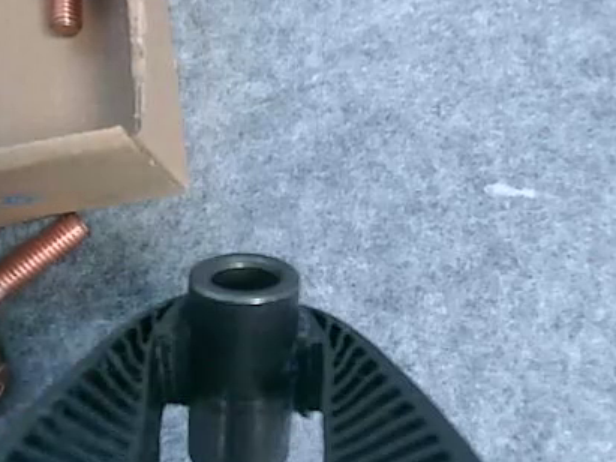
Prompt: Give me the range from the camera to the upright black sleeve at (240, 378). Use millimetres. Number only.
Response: 113

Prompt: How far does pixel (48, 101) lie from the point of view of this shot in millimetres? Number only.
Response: 197

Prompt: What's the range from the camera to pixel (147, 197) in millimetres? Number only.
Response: 185

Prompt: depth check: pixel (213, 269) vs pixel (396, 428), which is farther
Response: pixel (213, 269)

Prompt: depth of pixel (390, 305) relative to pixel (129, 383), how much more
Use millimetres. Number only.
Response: 81

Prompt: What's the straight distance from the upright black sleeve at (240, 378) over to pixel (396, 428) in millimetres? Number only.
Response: 30

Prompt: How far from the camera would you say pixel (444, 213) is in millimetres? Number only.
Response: 184

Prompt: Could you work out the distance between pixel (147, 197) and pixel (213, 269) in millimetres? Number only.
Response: 73

